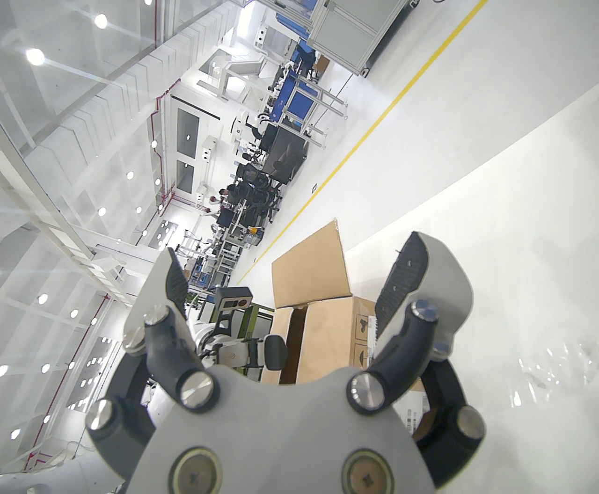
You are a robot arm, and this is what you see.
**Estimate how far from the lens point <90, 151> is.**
Maybe 3.132 m.

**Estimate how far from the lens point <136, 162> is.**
Maybe 4.771 m.

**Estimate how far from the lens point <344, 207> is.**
Maybe 2.164 m.

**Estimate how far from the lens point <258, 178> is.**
Maybe 4.043 m.

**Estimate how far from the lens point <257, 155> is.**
Maybe 3.903 m.

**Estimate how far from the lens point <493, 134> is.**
Maybe 0.996 m.

